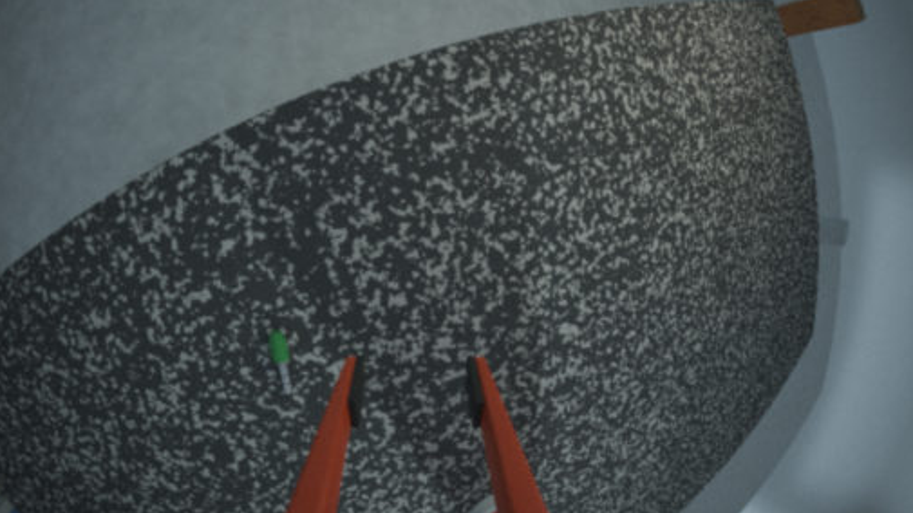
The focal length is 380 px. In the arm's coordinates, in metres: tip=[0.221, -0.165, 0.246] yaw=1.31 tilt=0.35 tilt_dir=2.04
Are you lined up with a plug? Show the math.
Plug: pixel (281, 354)
Where the gripper would land: (355, 269)
Error right in the image ≈ -0.059 m
Error up in the image ≈ -0.060 m
Image right, in the arm's axes = (cos(yaw), sin(yaw)) = (cos(1.31), sin(1.31)) = (0.258, 0.966)
Image up, in the arm's axes = (-sin(yaw), cos(yaw)) = (-0.966, 0.258)
Move = error right * image right + error up * image up = -0.059 * (0.258, 0.966) + (-0.060) * (-0.966, 0.258) = (0.043, -0.072) m
New position = tip + move = (0.221, -0.165) + (0.043, -0.072) = (0.264, -0.237) m
Distance to move = sqrt(0.043^2 + (-0.072)^2) = 0.084 m
Lined up (within 0.02 m)? 0.084 >= 0.02, so no
